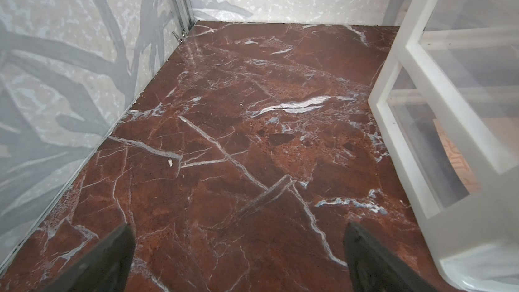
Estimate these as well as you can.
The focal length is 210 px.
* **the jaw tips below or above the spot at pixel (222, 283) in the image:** above
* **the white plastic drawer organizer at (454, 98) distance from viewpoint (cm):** 12.9
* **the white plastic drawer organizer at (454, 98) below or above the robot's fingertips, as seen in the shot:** above
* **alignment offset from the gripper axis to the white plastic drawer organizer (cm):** right by 13.3 / up by 3.8
